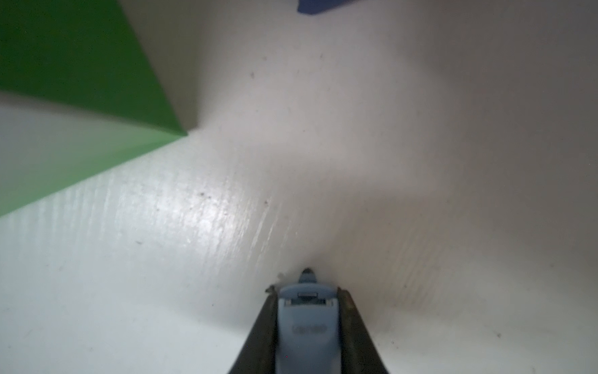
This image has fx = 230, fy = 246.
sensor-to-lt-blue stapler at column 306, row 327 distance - 0.076 m
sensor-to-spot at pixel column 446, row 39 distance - 0.079 m
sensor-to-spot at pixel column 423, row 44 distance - 0.079 m
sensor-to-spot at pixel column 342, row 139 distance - 0.085 m
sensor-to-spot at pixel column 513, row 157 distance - 0.090 m
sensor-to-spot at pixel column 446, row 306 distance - 0.106 m
